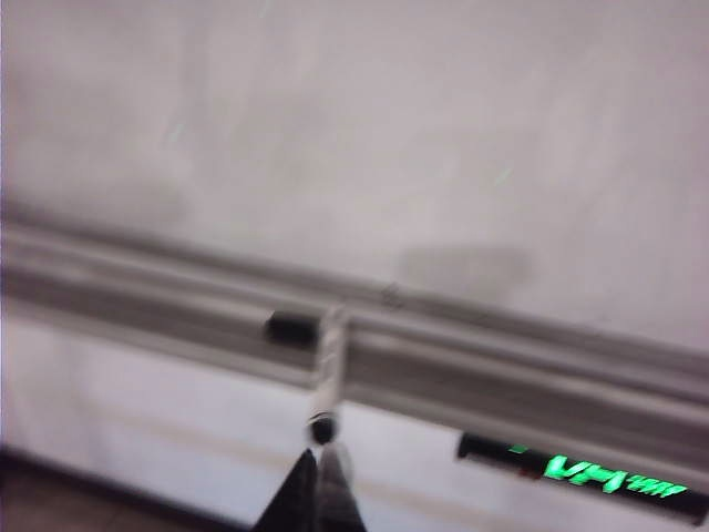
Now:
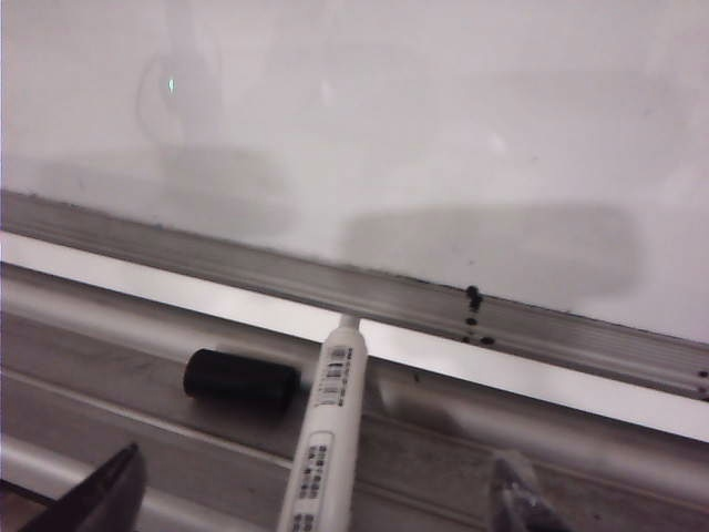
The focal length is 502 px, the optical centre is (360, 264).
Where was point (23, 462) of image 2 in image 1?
[206, 358]
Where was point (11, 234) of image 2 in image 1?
[165, 261]
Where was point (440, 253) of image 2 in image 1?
[376, 269]
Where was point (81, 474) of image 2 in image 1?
[232, 361]
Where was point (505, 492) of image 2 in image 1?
on the gripper
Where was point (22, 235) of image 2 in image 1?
[172, 262]
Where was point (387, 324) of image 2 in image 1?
[355, 300]
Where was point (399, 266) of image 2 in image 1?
[359, 274]
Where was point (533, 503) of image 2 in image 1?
on the gripper
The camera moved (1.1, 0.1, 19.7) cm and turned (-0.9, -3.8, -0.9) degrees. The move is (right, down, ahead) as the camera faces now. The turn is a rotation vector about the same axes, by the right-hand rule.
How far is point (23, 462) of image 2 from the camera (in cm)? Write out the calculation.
Match in image 1: (206, 358)
Lens distortion: small
With the camera's turn undone = (206, 358) rotated by (0.9, 3.8, 0.9) degrees = (241, 346)
Parallax in x = 241 - 23 = 218 px
Pixels from centre = 241 - 360 = -119 px
Depth = (focal length × move right - pixels from centre × move ahead) / parallax = (502 × 1.1 - (-119) × 19.7) / 218 = (552.2 - (-2344.3)) / 218 = 2896.5 / 218 = 13.3 cm
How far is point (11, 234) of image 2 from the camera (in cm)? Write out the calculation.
Match in image 1: (165, 261)
Lens distortion: small
With the camera's turn undone = (165, 261) rotated by (0.9, 3.8, 0.9) degrees = (202, 251)
Parallax in x = 202 - 11 = 191 px
Pixels from centre = 202 - 360 = -158 px
Depth = (focal length × move right - pixels from centre × move ahead) / parallax = (502 × 1.1 - (-158) × 19.7) / 191 = (552.2 - (-3112.6)) / 191 = 3664.8 / 191 = 19.2 cm
